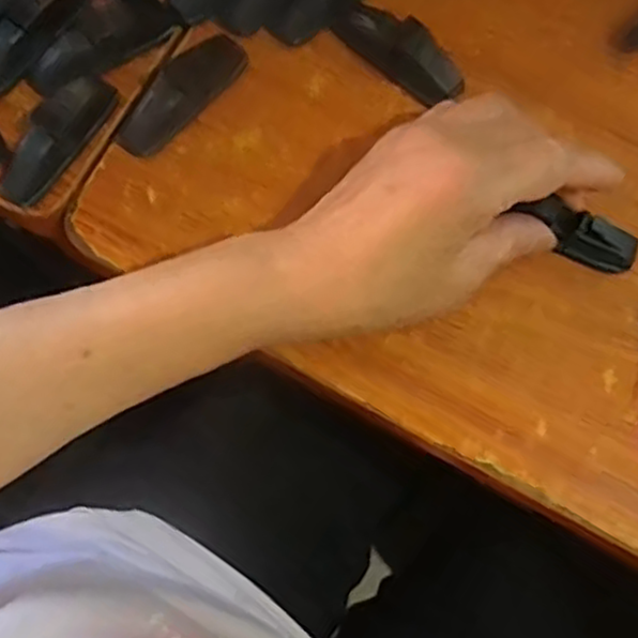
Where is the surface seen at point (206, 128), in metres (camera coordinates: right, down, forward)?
(-0.055, -0.093, 0.366)

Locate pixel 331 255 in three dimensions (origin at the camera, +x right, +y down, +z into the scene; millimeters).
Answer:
(5, -25, 301)

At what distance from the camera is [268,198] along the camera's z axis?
1.182ft

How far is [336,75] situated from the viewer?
37.8 centimetres

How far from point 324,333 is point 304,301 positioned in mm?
16

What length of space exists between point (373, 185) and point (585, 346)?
5.04 inches

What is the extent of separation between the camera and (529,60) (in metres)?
0.393

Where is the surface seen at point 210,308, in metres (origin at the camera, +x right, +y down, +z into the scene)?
(-0.044, -0.004, 0.304)

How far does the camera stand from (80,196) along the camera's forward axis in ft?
1.168

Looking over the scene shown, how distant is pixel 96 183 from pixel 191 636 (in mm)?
209

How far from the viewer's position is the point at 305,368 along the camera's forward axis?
0.340m

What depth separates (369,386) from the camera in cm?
34.1

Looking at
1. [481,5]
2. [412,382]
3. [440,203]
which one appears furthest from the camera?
[481,5]

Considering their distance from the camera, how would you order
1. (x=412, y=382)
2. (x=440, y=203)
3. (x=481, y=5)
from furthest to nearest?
(x=481, y=5)
(x=412, y=382)
(x=440, y=203)

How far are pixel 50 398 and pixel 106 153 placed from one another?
0.423 feet

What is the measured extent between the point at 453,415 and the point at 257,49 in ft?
0.664

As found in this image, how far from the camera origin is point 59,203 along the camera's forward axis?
14.02 inches

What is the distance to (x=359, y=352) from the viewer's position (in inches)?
13.48

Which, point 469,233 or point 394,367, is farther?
point 394,367

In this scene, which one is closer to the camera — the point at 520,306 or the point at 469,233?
the point at 469,233

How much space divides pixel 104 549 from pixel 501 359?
221 millimetres

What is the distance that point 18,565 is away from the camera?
1.237 feet

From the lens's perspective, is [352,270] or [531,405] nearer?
[352,270]
